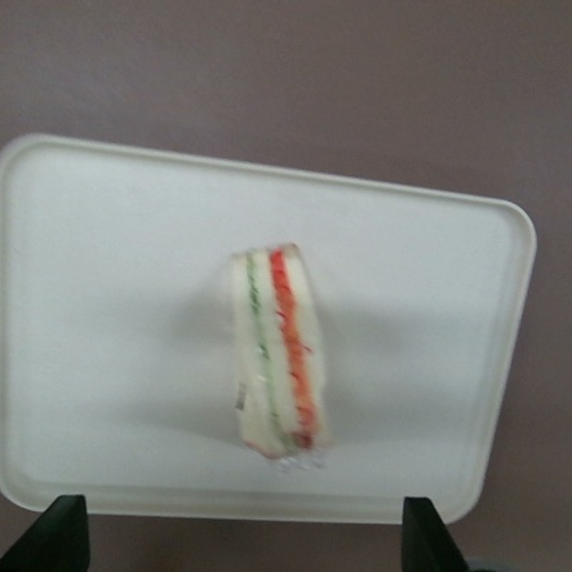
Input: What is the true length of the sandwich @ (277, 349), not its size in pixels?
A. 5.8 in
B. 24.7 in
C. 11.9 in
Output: A
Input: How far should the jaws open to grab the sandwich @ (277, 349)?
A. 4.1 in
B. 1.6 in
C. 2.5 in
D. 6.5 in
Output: C
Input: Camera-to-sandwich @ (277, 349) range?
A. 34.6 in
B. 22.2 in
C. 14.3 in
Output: C
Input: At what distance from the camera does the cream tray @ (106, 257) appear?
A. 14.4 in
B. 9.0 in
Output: A
